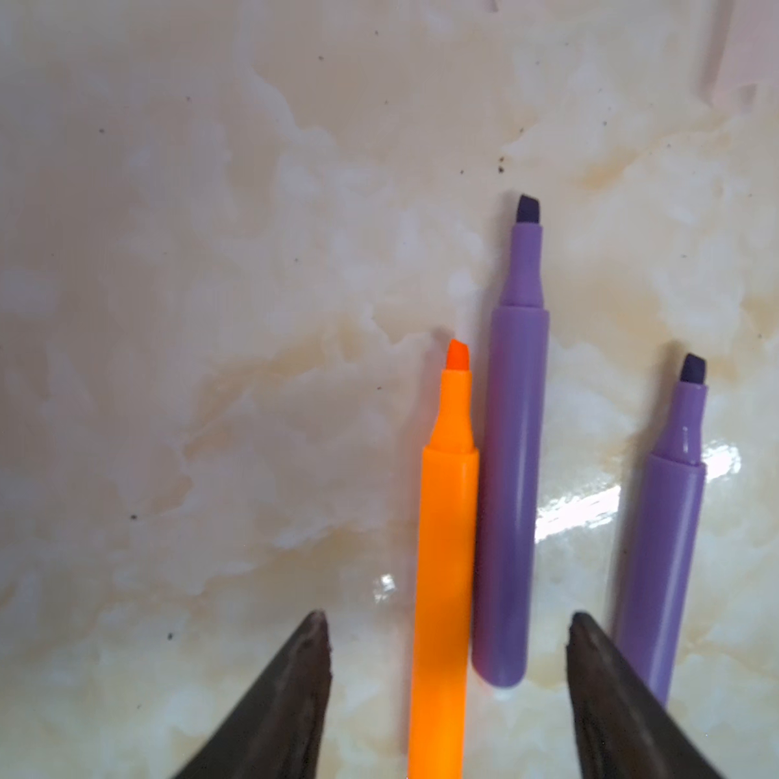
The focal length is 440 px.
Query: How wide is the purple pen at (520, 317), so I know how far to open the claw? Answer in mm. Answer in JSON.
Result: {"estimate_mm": 14}
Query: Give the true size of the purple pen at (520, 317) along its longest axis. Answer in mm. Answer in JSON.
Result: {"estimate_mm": 122}
